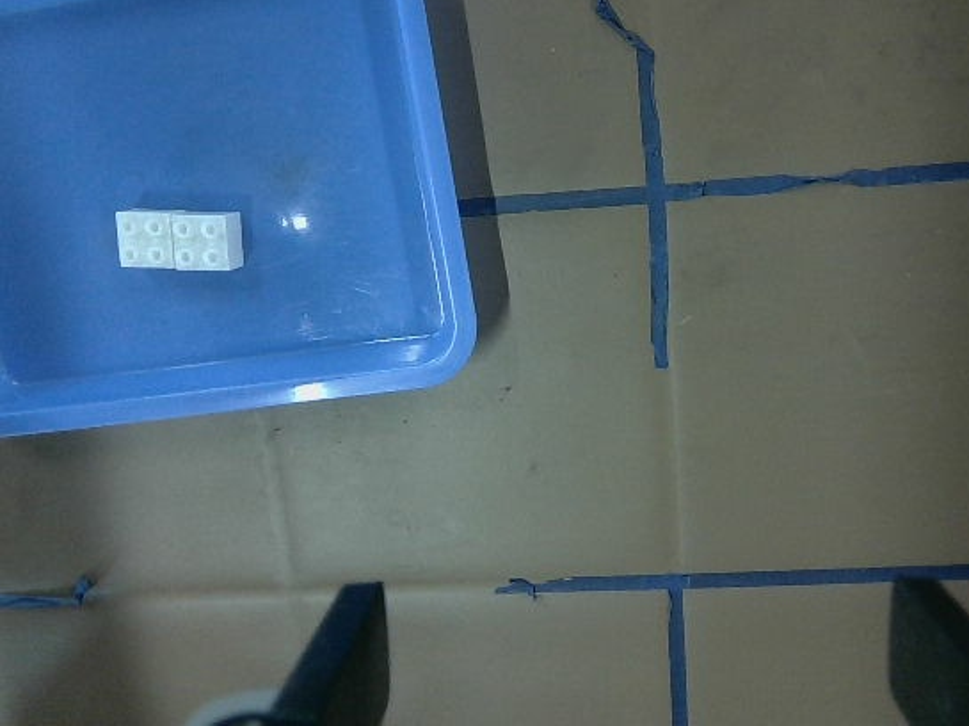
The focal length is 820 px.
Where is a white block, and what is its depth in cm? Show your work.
Location: (207, 237)
Edges: (173, 241), (240, 241)
Apparent size = 240 − 173 = 67 px
Actual size ≈ 3.7 cm
Depth = focal length × actual size / apparent size = 820 × 3.7 / 67 = 45.3 cm
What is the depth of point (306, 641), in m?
0.54
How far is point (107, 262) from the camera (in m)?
0.50
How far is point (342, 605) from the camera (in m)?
0.14
